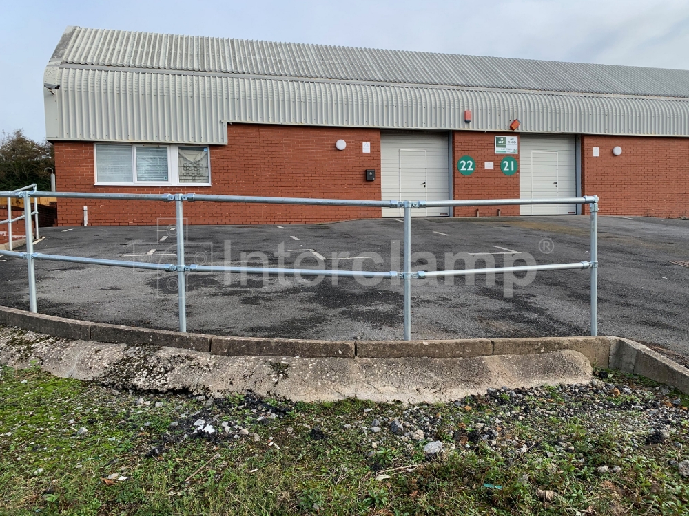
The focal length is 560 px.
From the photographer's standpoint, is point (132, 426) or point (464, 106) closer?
point (132, 426)

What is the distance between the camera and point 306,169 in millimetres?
19062

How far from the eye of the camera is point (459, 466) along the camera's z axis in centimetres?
302

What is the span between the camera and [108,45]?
1933cm

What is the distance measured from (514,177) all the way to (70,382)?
19.3 meters

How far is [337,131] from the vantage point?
63.1 ft

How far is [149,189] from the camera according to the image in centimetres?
1797

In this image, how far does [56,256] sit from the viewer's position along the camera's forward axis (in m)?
5.14

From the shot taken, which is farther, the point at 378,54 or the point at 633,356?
the point at 378,54

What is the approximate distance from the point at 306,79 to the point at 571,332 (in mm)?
16178

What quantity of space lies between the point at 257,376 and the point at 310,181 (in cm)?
1544

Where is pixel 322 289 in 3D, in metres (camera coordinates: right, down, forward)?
(-0.29, 0.41, 7.23)

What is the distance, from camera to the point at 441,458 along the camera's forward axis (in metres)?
3.13

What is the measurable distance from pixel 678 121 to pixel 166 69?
19.6 meters

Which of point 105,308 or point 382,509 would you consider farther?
point 105,308

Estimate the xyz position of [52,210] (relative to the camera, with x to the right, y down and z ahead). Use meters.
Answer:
(-9.87, -1.59, 18.73)

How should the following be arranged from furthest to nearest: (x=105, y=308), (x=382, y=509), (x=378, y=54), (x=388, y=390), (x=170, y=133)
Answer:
(x=378, y=54), (x=170, y=133), (x=105, y=308), (x=388, y=390), (x=382, y=509)

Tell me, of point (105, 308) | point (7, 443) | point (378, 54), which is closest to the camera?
point (7, 443)

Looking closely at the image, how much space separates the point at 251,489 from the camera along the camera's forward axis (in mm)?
2797

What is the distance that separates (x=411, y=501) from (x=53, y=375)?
3.10 meters

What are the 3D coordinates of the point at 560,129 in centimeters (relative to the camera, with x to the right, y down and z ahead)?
(814, -487, 2092)

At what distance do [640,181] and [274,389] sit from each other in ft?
72.7

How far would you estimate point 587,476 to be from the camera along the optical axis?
2936 millimetres
